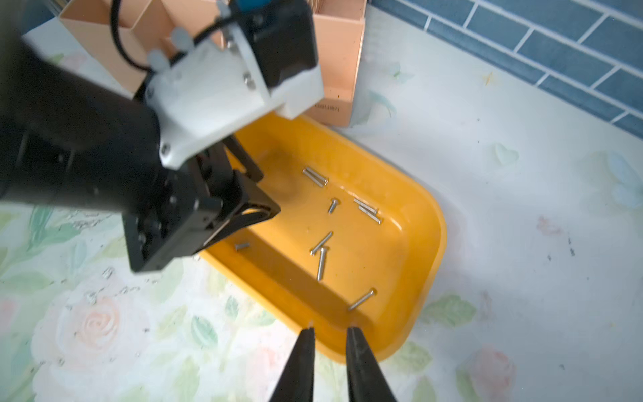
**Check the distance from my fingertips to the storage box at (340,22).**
Measured at the fingertips, my distance to the storage box at (340,22) is 30.2 cm.

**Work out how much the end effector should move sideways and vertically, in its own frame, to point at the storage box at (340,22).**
The alignment correction needed for the storage box at (340,22) in gripper coordinates is 1.6 cm to the right and 15.0 cm up.

